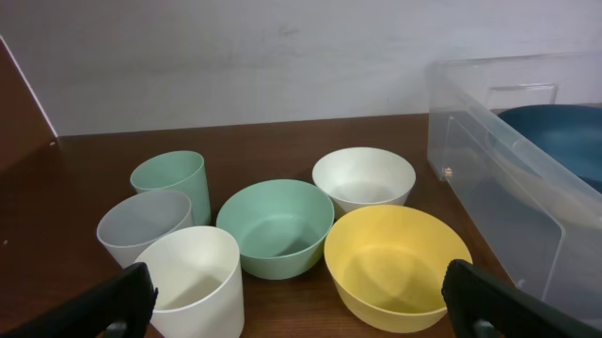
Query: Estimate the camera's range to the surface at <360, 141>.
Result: 0.530 m
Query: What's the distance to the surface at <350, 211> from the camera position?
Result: 0.326 m
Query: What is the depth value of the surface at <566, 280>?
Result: 0.207 m
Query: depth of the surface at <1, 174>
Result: 0.531 m
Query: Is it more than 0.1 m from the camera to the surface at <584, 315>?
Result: yes
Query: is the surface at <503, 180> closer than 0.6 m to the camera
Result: yes
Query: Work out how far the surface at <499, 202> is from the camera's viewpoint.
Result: 0.280 m
